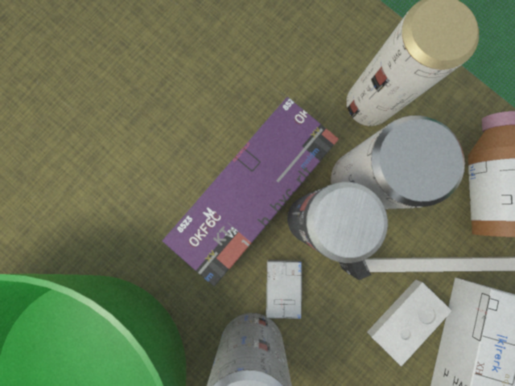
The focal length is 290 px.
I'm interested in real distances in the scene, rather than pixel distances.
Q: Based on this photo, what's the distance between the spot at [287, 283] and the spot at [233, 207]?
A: approx. 107 mm
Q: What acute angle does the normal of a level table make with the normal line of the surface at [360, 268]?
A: approx. 0°
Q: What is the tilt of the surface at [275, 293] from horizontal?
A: approx. 0°
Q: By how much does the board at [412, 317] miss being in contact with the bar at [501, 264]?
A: approx. 11 mm
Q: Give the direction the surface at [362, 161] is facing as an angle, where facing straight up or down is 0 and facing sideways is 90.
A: approx. 90°
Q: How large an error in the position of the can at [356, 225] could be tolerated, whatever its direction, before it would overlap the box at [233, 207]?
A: approx. 10 mm
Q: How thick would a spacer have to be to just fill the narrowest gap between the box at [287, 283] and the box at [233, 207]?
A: approx. 28 mm
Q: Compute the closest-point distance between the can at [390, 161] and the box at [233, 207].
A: approx. 18 mm
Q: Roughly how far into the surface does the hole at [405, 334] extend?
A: approx. 4 mm
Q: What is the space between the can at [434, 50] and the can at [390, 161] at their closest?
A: approx. 29 mm
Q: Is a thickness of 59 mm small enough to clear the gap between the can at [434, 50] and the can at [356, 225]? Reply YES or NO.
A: YES
